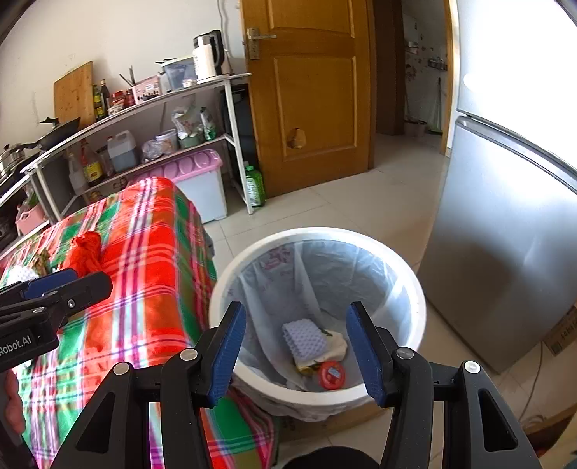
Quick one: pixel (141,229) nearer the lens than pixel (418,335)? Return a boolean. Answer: false
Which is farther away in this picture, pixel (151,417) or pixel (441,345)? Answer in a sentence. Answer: It's pixel (441,345).
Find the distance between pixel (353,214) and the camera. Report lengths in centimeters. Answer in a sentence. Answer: It's about 122.8 cm away.
